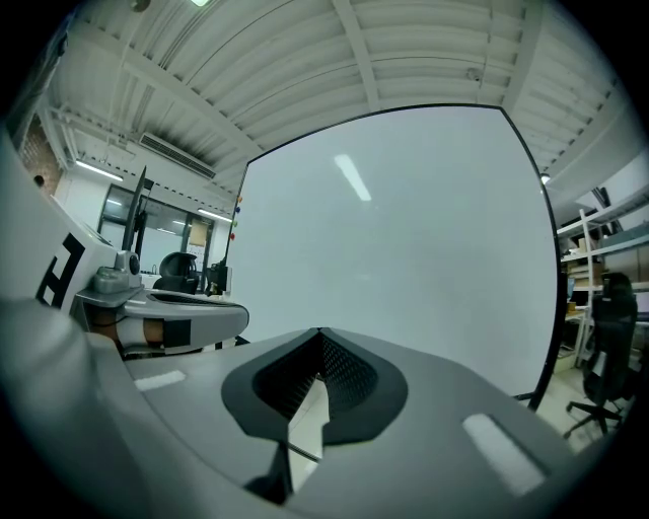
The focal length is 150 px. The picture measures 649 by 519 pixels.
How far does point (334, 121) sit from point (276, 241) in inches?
70.49

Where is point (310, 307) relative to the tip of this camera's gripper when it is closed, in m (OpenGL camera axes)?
(-0.023, -0.095, -0.309)

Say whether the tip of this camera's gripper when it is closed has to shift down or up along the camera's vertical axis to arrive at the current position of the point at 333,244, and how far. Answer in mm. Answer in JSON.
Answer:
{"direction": "up", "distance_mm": 80}

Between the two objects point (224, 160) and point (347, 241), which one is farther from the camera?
point (224, 160)

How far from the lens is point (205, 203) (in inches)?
139.19

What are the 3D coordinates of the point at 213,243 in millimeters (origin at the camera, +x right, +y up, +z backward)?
(-3010, 301, -3772)

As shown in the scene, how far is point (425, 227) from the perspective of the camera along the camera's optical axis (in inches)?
12.42

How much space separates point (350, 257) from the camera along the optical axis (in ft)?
1.272

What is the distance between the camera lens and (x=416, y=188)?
0.335 meters

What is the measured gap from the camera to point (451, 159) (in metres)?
0.295

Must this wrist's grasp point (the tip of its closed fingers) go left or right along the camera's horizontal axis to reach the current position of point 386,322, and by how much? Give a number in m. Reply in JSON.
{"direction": "right", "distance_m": 0.158}

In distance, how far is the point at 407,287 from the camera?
316 millimetres

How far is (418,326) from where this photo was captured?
0.951 feet

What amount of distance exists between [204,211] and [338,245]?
15.305 ft

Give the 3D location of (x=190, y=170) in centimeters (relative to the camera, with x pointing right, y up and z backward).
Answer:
(-205.8, 131.6, -178.9)

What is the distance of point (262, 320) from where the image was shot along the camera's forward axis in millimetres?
489

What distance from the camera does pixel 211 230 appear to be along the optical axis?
3808 mm

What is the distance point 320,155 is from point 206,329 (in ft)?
1.882

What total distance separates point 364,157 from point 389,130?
136 millimetres

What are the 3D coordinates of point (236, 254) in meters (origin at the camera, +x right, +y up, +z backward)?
(-0.365, -0.002, -0.614)

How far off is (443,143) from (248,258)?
2.479ft

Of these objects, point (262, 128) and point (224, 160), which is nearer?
point (262, 128)

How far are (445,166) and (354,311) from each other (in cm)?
44.5

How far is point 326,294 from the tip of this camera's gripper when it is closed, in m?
0.301

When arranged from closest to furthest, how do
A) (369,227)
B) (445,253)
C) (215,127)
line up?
(445,253)
(369,227)
(215,127)

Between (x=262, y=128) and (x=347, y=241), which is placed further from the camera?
(x=262, y=128)

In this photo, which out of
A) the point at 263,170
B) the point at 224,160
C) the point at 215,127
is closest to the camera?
the point at 263,170
